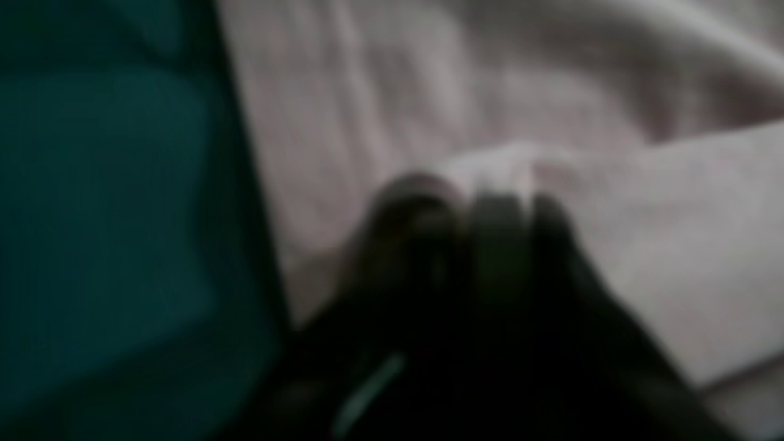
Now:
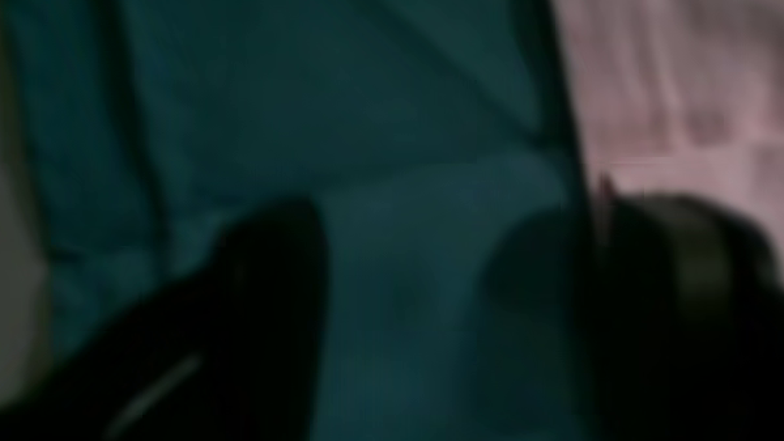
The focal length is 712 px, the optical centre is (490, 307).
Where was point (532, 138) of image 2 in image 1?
[166, 57]
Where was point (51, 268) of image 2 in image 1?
out of view
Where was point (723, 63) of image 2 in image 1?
out of view
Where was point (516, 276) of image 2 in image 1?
[143, 235]
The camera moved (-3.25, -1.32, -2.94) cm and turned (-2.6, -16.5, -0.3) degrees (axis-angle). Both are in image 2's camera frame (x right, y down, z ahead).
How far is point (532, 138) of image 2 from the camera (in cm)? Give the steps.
Same point in image 1: (166, 57)
Lens distortion: small
Without the rotation = (166, 57) rotated by (2.6, 16.5, 0.3) degrees = (388, 41)
Shift in x = 388 - 532 = -144 px
Pixels from centre = 388 - 490 = -102 px
Depth = (focal length × move right - pixels from centre × move ahead) / shift = (712 × (-3.25) - (-102) × (-2.94)) / (-144) = (-2314 - 299.88) / (-144) = -2613.88 / (-144) = 18.2 cm
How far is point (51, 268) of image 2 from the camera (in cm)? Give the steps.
Same point in image 1: out of view, so can't triangulate
Depth by eye ≈ 18.3 cm
